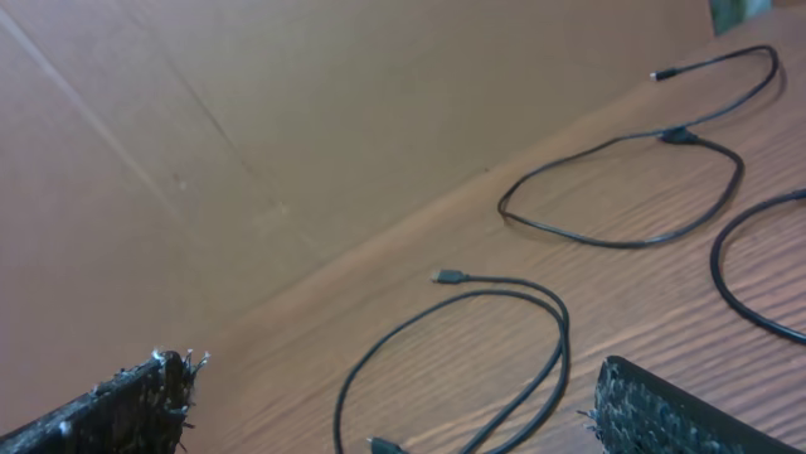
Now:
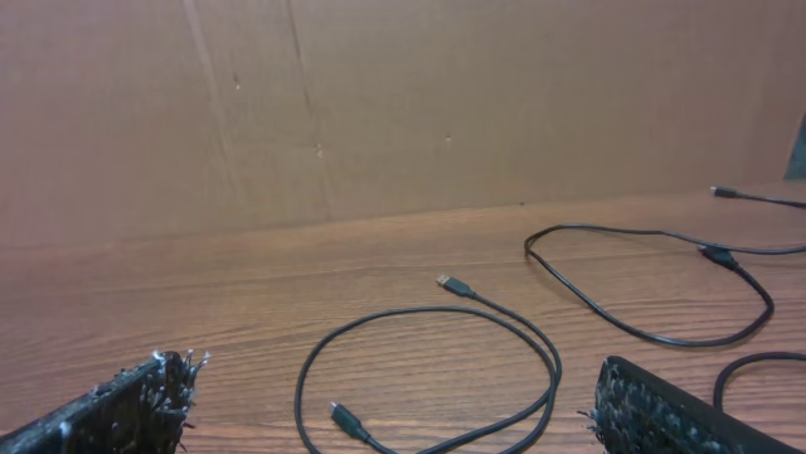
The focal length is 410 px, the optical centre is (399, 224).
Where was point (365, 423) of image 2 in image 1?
[404, 444]
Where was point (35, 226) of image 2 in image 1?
[65, 391]
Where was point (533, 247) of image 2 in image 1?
[507, 208]
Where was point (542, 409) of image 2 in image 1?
[560, 360]
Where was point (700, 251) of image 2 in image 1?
[660, 140]
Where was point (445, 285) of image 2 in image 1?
[439, 280]
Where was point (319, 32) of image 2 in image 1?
[230, 104]
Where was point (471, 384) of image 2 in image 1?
[490, 363]
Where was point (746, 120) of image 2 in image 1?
out of view
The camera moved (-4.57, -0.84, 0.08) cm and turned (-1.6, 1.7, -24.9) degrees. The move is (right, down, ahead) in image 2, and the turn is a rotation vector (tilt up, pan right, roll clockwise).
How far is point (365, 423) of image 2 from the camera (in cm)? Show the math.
Same point in image 1: (404, 444)
Lens distortion: small
Without the rotation = (404, 444) rotated by (1.6, -1.7, 24.9) degrees = (303, 410)
Parallax in x = 303 - 365 = -62 px
Pixels from centre = 303 - 399 = -96 px
Depth = (focal length × move right - pixels from centre × move ahead) / parallax = (410 × (-4.57) - (-96) × 0.08) / (-62) = (-1873.7 - (-7.68)) / (-62) = -1866.02 / (-62) = 30.1 cm
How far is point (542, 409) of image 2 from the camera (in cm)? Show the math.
Same point in image 1: (560, 360)
Lens distortion: small
Without the rotation = (560, 360) rotated by (1.6, -1.7, 24.9) degrees = (477, 398)
Parallax in x = 477 - 542 = -65 px
Pixels from centre = 477 - 399 = 78 px
Depth = (focal length × move right - pixels from centre × move ahead) / parallax = (410 × (-4.57) - 78 × 0.08) / (-65) = (-1873.7 - 6.24) / (-65) = -1879.94 / (-65) = 28.9 cm
